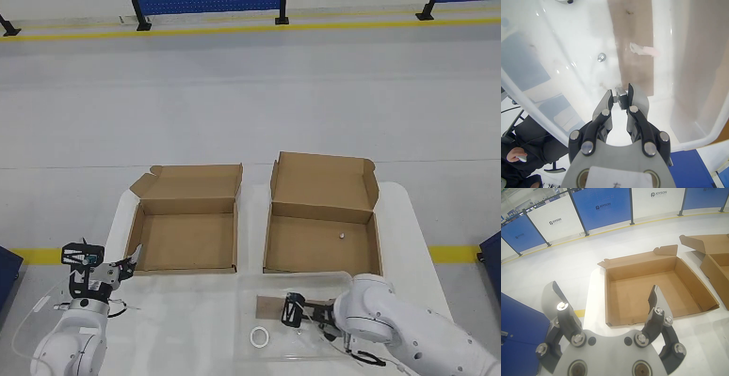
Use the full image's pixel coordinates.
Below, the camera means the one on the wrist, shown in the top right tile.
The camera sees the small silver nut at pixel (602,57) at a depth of 0.141 m.
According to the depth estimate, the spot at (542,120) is 0.083 m from the camera.
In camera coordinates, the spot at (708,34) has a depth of 0.093 m.
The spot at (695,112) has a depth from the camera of 0.128 m.
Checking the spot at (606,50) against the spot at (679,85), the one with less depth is the spot at (606,50).
